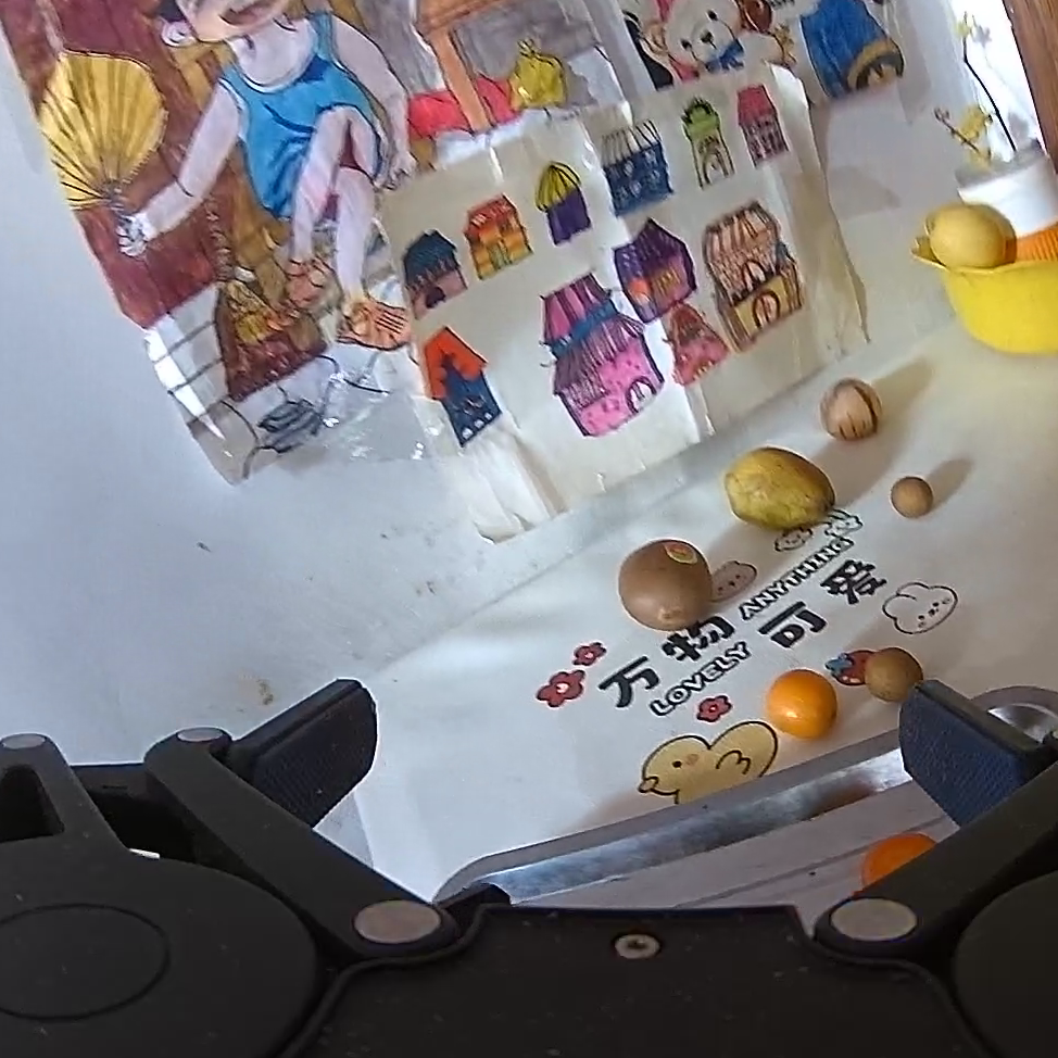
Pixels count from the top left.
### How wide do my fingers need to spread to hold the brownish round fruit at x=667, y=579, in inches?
2.2 inches

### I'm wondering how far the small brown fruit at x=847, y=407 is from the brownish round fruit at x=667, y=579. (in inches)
8.5 inches

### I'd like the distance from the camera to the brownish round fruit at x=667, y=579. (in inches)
18.8 inches

